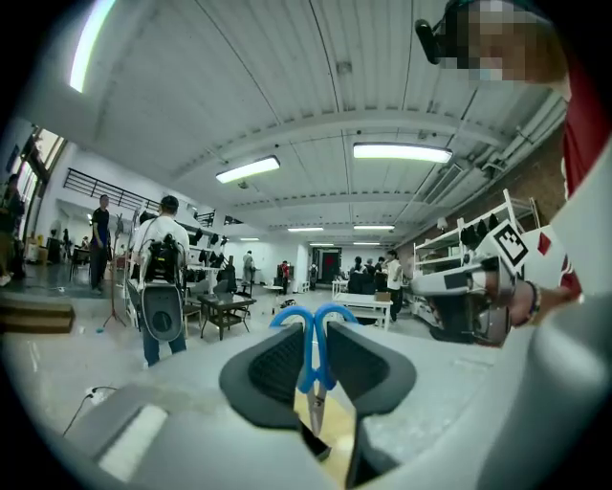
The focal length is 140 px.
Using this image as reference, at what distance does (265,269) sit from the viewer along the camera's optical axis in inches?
195.54

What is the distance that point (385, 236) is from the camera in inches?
163.63

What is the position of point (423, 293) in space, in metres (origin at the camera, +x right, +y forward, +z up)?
(0.158, 0.168, -0.062)

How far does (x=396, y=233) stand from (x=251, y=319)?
15.331 feet

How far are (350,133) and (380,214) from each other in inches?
108.99

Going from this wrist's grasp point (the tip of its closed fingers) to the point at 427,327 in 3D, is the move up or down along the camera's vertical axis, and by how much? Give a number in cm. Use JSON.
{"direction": "down", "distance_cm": 158.6}

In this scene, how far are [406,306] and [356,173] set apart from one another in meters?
4.257

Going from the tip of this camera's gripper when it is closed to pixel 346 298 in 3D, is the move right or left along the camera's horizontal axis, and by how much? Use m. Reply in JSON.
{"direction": "right", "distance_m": 0.519}

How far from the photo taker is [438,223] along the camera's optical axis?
7.364 ft

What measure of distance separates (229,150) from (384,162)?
7.666ft

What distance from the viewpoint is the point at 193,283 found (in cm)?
235.4

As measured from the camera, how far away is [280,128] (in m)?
1.435

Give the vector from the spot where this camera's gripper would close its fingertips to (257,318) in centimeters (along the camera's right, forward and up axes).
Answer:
(-116.3, 278.0, -146.1)

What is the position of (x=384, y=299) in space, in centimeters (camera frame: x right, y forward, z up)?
(97.6, 172.2, -65.5)

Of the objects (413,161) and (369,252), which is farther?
(369,252)

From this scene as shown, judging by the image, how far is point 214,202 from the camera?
325.9 cm

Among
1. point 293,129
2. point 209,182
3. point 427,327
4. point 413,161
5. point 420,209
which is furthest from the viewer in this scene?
point 420,209

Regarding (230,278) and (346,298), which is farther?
(230,278)

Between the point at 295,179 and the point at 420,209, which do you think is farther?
the point at 420,209

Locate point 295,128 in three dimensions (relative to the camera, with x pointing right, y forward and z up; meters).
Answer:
(-0.177, 1.370, 1.385)

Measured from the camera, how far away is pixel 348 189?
2863 millimetres

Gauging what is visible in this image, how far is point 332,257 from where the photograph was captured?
15.360 feet

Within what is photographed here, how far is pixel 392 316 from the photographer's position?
114.64 inches

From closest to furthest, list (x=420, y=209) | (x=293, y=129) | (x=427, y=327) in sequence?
(x=293, y=129) < (x=427, y=327) < (x=420, y=209)

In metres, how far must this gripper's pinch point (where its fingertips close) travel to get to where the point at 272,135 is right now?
2.030

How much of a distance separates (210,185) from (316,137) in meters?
2.602

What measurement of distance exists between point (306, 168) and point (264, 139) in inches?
38.80
